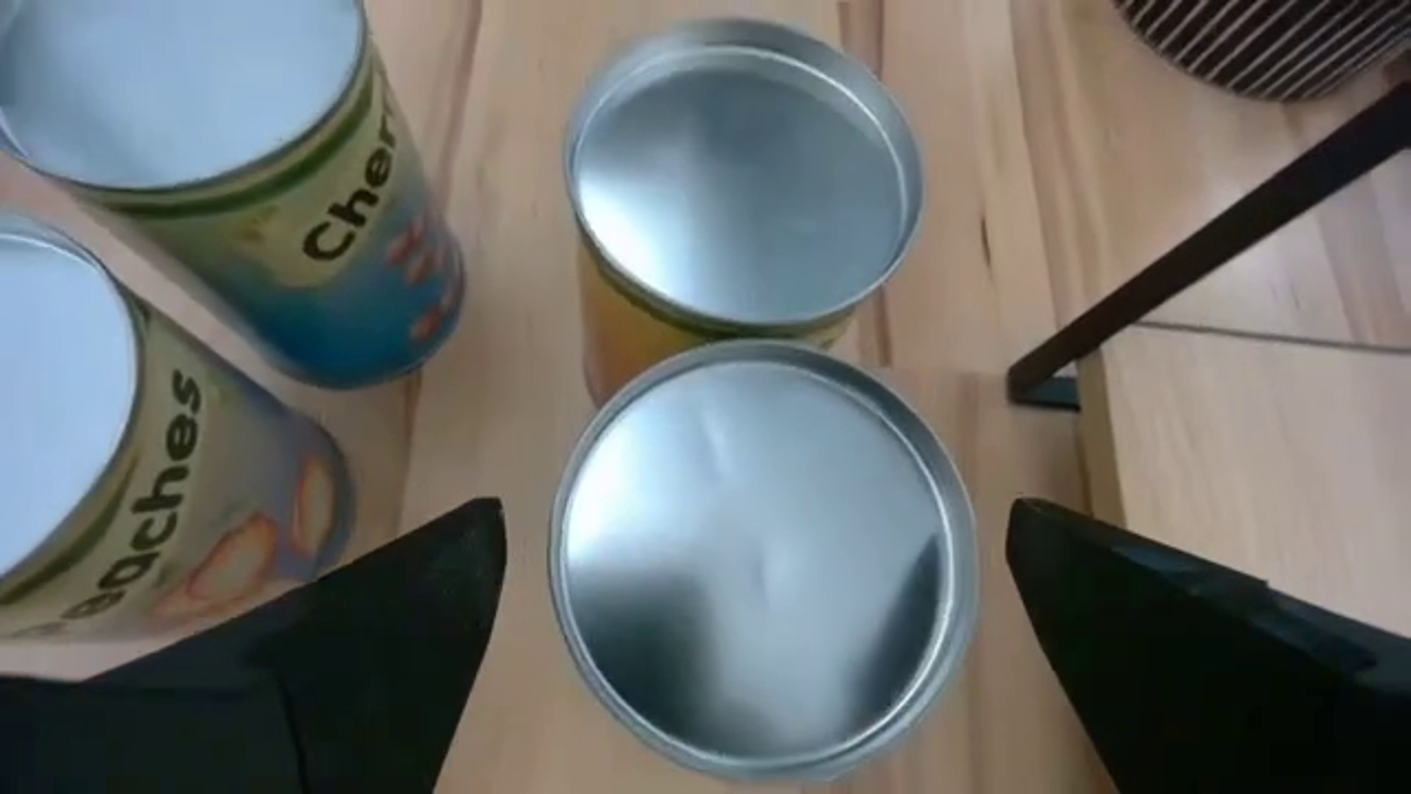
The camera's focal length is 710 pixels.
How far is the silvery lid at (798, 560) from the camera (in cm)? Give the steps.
Actual size ≈ 6.7 cm
Endpoints: (552, 560), (975, 560)
Size in pixels = 975 - 552 = 423 px
Distance = focal length × actual size / size in pixels = 710 × 6.7 / 423 = 11.2 cm
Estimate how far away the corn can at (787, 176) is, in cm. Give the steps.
Actual size ≈ 6.8 cm
Endpoints: (580, 229), (913, 144)
Size in pixels = √((913 - 580)² + (229 - 144)²) = 344 px
Distance = focal length × actual size / size in pixels = 710 × 6.8 / 344 = 14.0 cm
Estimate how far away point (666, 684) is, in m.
0.103
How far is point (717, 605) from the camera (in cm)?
10.7
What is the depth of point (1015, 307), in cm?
24.4
